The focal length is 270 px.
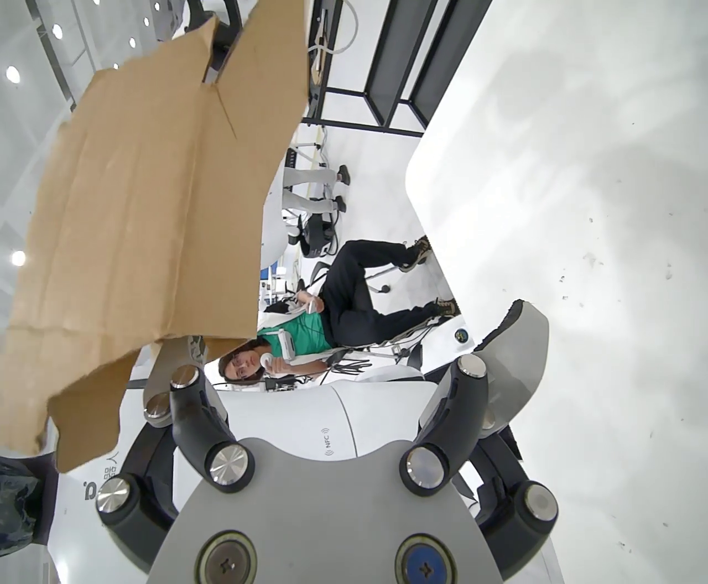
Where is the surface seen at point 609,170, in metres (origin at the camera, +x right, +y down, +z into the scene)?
(0.257, -0.102, 0.225)

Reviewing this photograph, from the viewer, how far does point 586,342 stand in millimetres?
256

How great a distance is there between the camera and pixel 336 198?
2.765m

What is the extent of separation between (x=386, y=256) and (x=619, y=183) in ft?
3.651

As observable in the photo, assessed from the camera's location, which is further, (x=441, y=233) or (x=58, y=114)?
(x=58, y=114)

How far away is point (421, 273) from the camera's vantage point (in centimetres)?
154.9

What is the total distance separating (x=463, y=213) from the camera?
0.412 metres

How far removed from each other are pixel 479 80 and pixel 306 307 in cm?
111.1

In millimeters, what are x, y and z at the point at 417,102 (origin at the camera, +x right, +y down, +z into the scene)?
(359, -808, 1177)

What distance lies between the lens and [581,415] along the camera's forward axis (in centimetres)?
26.0

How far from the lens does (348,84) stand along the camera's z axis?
2.176 metres

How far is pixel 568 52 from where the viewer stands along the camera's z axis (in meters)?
0.240

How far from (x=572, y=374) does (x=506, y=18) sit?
435 millimetres

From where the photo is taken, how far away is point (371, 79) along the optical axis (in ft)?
3.694

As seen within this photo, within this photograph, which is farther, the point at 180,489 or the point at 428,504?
the point at 180,489

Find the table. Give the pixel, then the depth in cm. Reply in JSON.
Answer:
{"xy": [553, 166], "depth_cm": 27.6}

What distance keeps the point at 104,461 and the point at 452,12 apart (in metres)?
1.588

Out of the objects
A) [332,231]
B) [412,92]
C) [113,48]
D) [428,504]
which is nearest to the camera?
[428,504]
